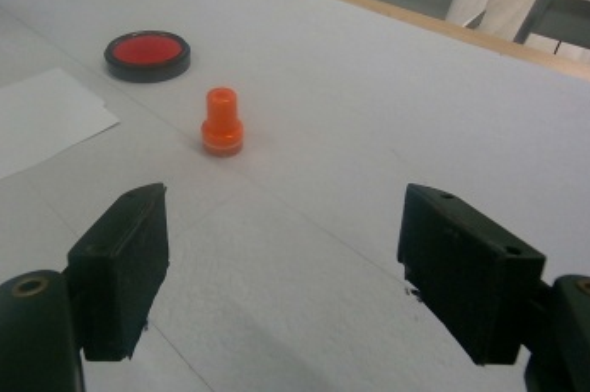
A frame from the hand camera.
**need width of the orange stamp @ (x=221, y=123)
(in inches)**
Looks like 0.8 inches.

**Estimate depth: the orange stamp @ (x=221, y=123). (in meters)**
It's roughly 0.217 meters from the lens.

